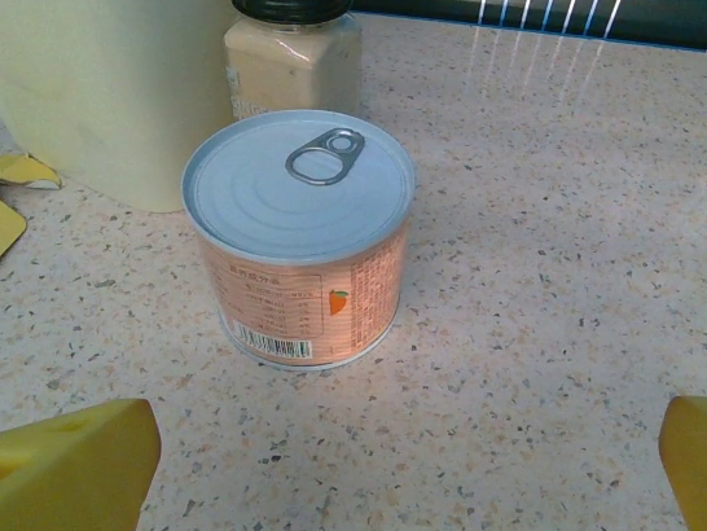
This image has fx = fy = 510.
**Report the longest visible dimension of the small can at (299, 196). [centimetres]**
9.4 cm

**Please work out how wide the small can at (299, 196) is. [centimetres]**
6.5 cm

